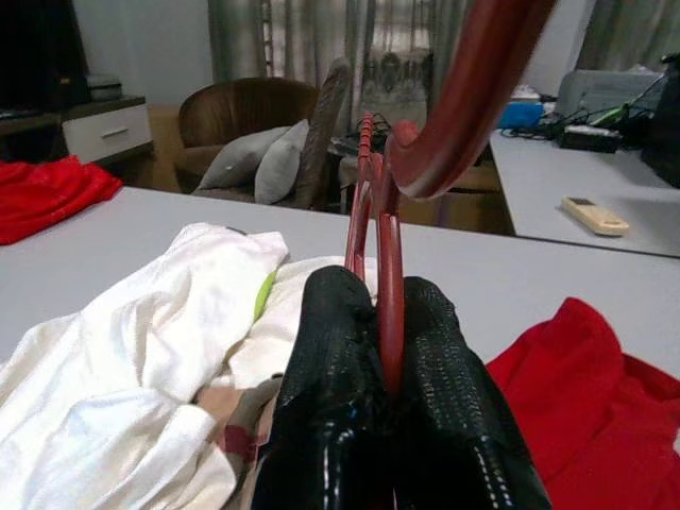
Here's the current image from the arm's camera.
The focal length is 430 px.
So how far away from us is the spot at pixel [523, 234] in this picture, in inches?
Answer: Approx. 24.3 inches.
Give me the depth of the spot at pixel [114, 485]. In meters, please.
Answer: Approx. 0.227 meters.
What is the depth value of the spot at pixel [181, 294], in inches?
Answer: Approx. 16.2 inches.
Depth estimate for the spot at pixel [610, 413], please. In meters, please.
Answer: Approx. 0.294 meters.
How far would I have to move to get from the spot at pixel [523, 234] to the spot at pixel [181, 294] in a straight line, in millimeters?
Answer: Approx. 469 millimeters.
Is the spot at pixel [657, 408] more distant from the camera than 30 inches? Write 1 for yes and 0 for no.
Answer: 0
